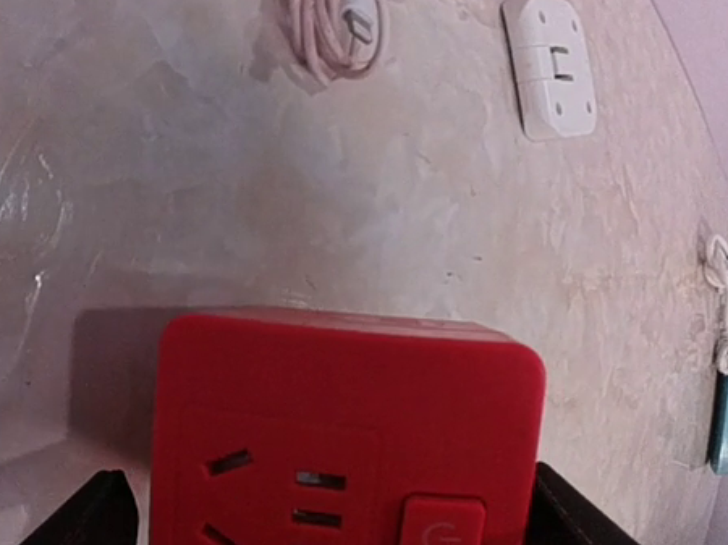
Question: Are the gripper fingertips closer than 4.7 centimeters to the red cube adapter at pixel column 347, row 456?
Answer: Yes

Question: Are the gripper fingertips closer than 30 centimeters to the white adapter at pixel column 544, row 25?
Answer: Yes

